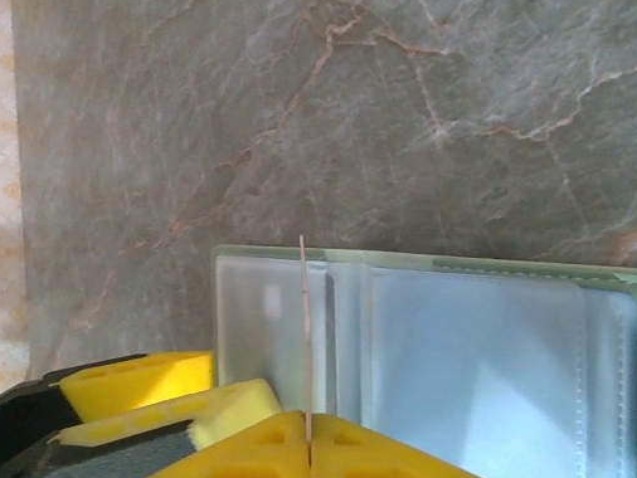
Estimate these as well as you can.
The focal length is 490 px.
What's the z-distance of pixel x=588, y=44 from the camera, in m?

0.099 m.

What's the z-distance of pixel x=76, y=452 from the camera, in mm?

120 mm.

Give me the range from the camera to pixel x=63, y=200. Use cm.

37.2 cm.

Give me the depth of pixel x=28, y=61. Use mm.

438 mm.

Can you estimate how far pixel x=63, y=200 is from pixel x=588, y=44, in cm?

36.8 cm.

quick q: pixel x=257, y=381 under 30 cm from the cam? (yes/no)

Yes.

